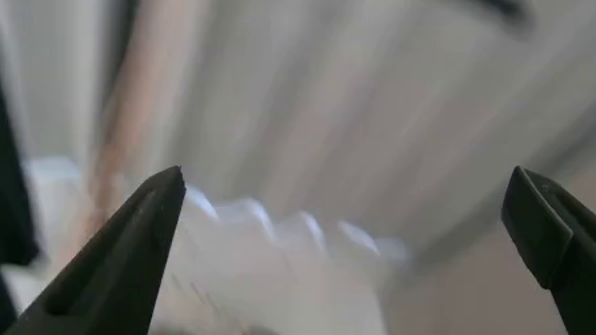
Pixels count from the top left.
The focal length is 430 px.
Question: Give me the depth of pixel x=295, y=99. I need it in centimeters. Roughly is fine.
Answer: Approx. 112 centimeters.

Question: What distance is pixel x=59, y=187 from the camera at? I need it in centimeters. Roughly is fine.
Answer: Approx. 127 centimeters.

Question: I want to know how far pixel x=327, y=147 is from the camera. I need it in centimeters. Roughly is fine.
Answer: Approx. 122 centimeters.

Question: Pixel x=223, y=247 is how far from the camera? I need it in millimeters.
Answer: Approx. 1361 millimeters.

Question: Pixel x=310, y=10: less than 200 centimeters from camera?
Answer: Yes.

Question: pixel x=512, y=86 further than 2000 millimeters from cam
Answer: No.

